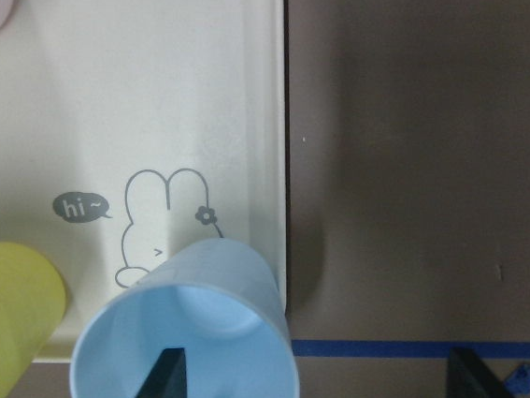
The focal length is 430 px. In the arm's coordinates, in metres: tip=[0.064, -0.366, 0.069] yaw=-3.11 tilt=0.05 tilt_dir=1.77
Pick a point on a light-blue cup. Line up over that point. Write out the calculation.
Light-blue cup: pixel (208, 302)
Going straight down, the gripper lands at: (310, 288)
Offset right in the picture ~ -0.053 m
Offset up in the picture ~ -0.005 m
Picture right, in the arm's axes = (cos(yaw), sin(yaw)) = (cos(-3.11), sin(-3.11)) = (-1.000, -0.032)
Picture up, in the arm's axes = (-sin(yaw), cos(yaw)) = (0.032, -1.000)
Move = offset right * picture right + offset up * picture up = -0.053 * (-1.000, -0.032) + (-0.005) * (0.032, -1.000) = (0.053, 0.007) m
Target = tip + move = (0.064, -0.366) + (0.053, 0.007) = (0.117, -0.359) m
Distance to move = sqrt(0.053**2 + 0.007**2) = 0.053 m
Lined up before moving (within 0.02 m)? 0.053 >= 0.02, so no
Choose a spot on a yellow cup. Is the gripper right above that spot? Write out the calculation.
Yellow cup: pixel (24, 286)
Going straight down, the gripper lands at: (310, 288)
Offset right in the picture ~ -0.129 m
Offset up in the picture ~ 0.017 m
Picture right, in the arm's axes = (cos(yaw), sin(yaw)) = (cos(-3.11), sin(-3.11)) = (-1.000, -0.032)
Picture up, in the arm's axes = (-sin(yaw), cos(yaw)) = (0.032, -1.000)
Move = offset right * picture right + offset up * picture up = -0.129 * (-1.000, -0.032) + 0.017 * (0.032, -1.000) = (0.130, -0.013) m
Target = tip + move = (0.064, -0.366) + (0.130, -0.013) = (0.194, -0.379) m
Distance to move = sqrt(0.130**2 + (-0.013)**2) = 0.131 m
Lined up (within 0.02 m)? 0.131 >= 0.02, so no
